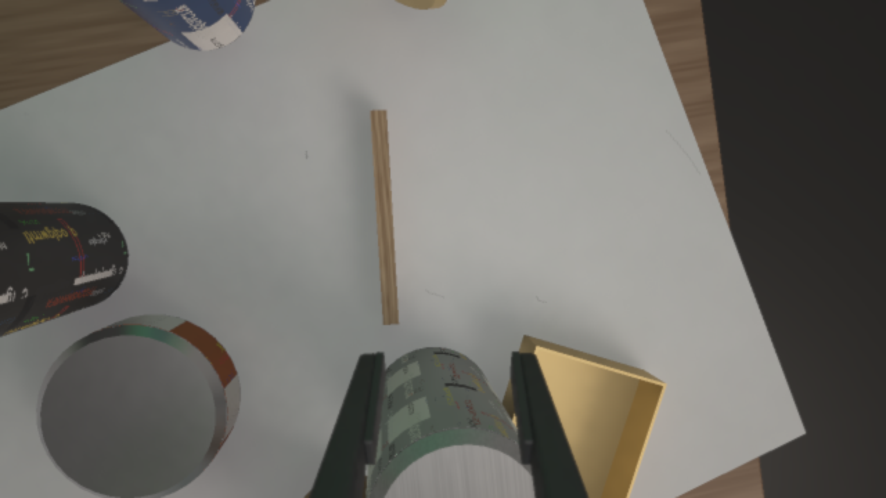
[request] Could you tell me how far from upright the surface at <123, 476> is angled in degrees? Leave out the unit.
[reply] 90
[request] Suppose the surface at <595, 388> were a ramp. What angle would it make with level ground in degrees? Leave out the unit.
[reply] 0
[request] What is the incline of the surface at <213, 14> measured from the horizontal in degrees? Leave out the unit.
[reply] 90
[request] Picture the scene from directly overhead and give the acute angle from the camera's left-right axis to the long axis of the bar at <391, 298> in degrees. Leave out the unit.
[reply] 87
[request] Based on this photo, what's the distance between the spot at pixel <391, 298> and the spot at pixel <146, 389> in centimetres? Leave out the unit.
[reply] 12.1
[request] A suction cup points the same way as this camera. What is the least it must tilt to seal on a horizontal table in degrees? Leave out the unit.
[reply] 7
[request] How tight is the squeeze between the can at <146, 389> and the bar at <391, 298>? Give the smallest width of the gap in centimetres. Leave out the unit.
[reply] 8.0
